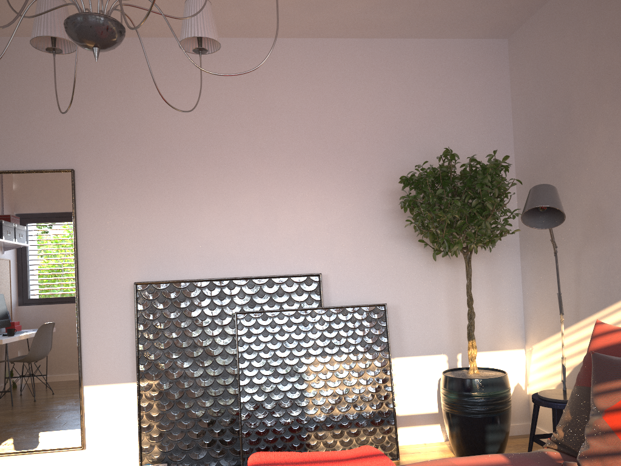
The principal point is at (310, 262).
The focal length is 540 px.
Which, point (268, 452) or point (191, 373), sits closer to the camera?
point (268, 452)

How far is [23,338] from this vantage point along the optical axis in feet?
11.5

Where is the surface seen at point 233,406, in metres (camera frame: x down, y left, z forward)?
(0.95, 0.51, 3.55)

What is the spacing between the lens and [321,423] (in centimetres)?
349

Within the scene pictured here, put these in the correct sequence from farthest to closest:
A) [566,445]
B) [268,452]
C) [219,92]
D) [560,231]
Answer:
[219,92] → [560,231] → [566,445] → [268,452]

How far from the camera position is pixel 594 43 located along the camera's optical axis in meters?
3.02

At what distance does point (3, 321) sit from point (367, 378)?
94.9 inches

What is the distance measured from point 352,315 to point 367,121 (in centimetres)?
139

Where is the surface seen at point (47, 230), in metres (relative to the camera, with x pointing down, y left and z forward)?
(-0.21, 1.74, 3.55)

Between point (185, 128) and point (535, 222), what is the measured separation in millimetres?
2346

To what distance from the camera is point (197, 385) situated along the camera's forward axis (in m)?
3.53

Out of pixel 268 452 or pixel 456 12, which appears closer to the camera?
pixel 268 452

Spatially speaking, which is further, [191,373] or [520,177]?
[520,177]

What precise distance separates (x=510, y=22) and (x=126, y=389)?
3.63m

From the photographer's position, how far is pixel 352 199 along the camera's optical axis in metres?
3.82

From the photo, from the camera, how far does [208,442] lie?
3508 mm

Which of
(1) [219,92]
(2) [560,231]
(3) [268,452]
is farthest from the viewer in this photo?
(1) [219,92]

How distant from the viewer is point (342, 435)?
137 inches

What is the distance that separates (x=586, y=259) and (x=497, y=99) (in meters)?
1.44

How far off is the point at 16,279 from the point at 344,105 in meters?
2.51

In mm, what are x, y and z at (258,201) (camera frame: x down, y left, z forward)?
(-423, 365, 3735)

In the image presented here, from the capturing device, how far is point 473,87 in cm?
395

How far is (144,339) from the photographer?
352 centimetres
